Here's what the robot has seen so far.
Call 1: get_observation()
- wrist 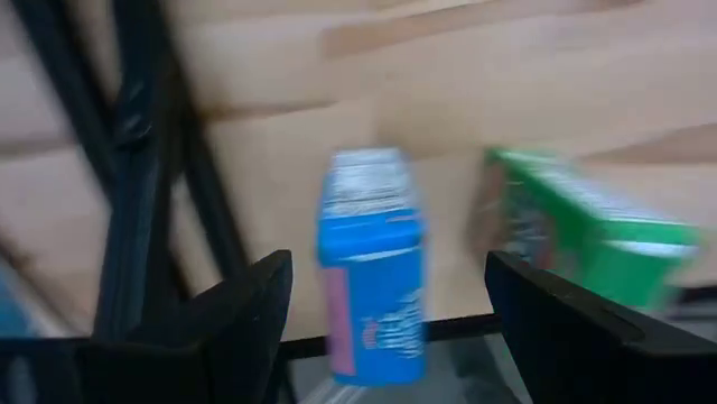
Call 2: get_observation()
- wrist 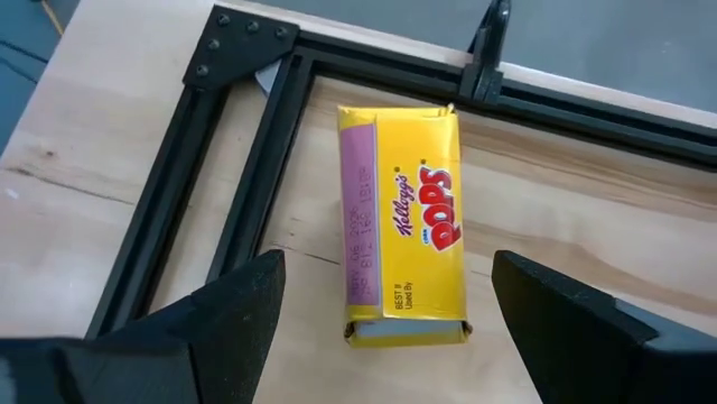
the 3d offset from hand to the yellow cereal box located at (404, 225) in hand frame Estimate: 0.3 cm to the right, 1.3 cm up and 0.2 cm forward.
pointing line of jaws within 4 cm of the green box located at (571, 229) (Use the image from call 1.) No
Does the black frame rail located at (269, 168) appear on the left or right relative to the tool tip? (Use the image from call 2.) Left!
